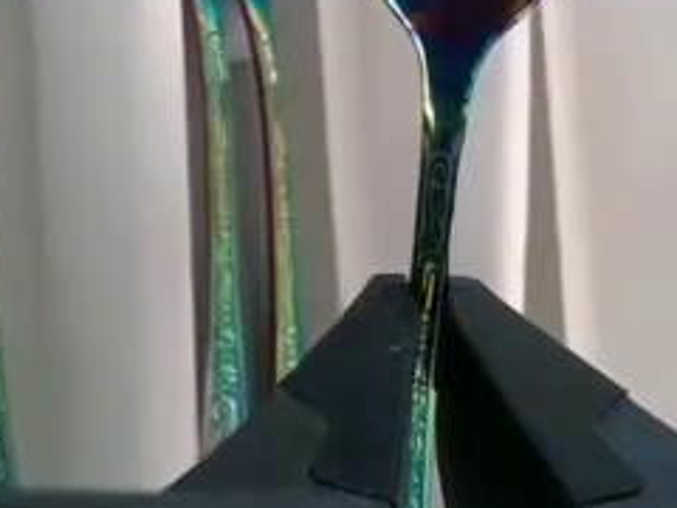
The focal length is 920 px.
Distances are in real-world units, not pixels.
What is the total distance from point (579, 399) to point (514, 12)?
0.141 ft

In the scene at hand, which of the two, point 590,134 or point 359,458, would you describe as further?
point 590,134

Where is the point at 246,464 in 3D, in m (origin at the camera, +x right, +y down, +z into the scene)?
(-0.006, 0.014, 0.064)

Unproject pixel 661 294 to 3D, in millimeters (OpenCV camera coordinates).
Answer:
(69, 8, 197)

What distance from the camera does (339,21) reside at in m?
0.163

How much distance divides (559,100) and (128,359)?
0.114 meters

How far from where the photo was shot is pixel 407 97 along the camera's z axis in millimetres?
170

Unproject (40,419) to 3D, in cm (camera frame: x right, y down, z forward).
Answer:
(-4.3, 2.4, 13.5)

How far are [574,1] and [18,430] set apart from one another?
0.475ft

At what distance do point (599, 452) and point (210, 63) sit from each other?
0.100 metres

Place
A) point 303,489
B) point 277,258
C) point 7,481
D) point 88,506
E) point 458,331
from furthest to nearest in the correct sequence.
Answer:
point 277,258
point 7,481
point 458,331
point 303,489
point 88,506

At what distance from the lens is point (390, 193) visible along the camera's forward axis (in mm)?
172

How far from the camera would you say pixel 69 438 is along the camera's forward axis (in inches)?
5.39

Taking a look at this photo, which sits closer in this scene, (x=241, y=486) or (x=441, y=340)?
(x=241, y=486)

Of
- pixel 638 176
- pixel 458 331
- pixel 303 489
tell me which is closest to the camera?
pixel 303 489

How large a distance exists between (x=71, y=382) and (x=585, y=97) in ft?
0.415

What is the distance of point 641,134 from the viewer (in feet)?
0.643

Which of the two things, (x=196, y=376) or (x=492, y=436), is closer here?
(x=492, y=436)

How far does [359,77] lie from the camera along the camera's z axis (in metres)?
0.166

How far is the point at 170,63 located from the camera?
0.125 meters

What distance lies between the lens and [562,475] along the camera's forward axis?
0.206 feet

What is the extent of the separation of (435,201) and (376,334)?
20 mm

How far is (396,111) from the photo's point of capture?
0.558 ft
